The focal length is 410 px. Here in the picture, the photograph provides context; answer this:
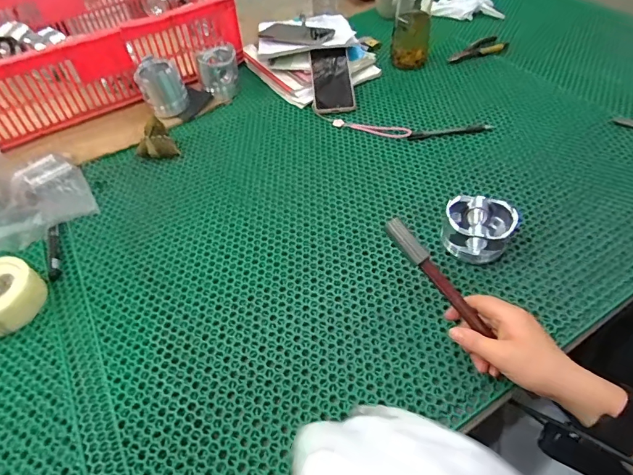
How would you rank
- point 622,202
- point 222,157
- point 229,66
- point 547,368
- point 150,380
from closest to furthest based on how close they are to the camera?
point 547,368 < point 150,380 < point 622,202 < point 222,157 < point 229,66

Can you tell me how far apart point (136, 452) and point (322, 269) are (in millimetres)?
294

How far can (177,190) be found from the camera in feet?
2.22

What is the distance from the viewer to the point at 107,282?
21.94 inches

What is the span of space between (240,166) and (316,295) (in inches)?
11.69

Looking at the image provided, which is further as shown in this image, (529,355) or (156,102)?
(156,102)

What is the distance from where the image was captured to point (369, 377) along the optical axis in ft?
1.49

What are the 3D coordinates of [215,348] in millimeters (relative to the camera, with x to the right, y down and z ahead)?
(-121, 133, 486)

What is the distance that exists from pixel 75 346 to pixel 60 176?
0.32 m

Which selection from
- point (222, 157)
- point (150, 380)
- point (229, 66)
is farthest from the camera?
point (229, 66)

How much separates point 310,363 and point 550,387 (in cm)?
24.3

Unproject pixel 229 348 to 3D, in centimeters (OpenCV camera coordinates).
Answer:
(-10.4, 13.2, 48.5)

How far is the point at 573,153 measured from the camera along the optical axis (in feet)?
2.18

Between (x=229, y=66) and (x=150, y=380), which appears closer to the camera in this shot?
(x=150, y=380)

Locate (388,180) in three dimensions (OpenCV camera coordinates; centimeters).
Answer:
(11.6, -9.2, 65.5)

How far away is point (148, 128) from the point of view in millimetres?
697

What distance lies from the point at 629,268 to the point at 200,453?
55.8 cm

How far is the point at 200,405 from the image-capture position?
0.44m

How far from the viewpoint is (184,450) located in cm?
41.4

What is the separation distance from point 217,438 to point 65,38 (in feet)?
2.94

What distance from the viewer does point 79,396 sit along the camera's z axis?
0.46 metres

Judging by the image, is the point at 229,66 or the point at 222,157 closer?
the point at 222,157

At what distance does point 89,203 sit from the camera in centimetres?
65.3
